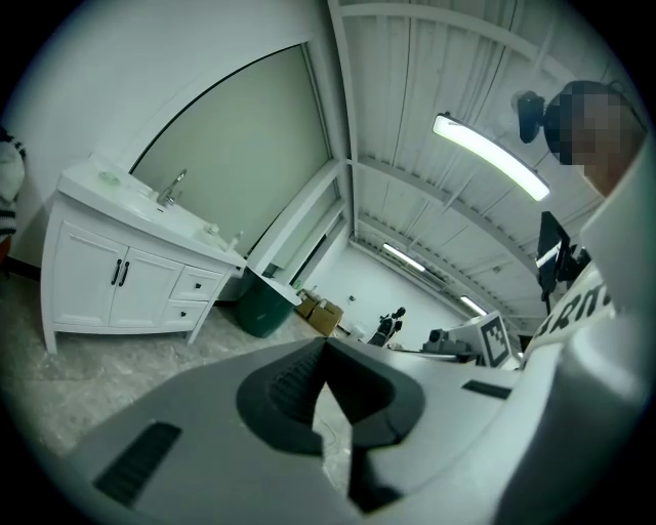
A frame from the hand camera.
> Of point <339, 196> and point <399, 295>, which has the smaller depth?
Point <339, 196>.
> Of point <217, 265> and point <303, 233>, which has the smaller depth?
Point <217, 265>.
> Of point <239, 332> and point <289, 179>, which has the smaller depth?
Point <239, 332>.
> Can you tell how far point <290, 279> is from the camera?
Around 2.86 m.
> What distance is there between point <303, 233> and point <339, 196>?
Around 1.12 m.
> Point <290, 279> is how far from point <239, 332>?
Around 1.52 m.
